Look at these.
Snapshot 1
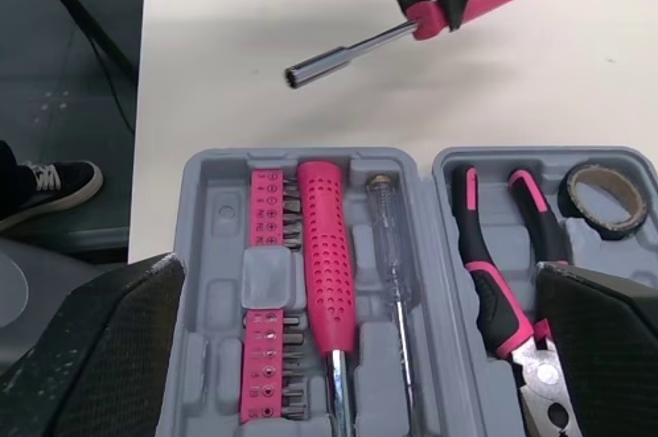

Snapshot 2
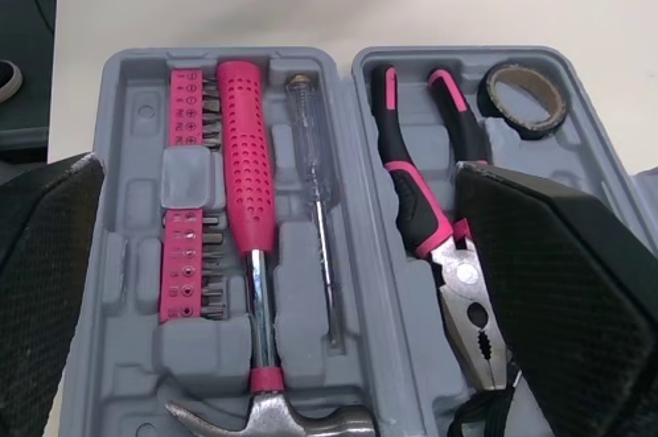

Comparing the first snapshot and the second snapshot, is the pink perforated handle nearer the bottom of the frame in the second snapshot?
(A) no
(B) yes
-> (A) no
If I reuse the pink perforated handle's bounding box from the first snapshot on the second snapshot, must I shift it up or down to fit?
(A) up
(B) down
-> (A) up
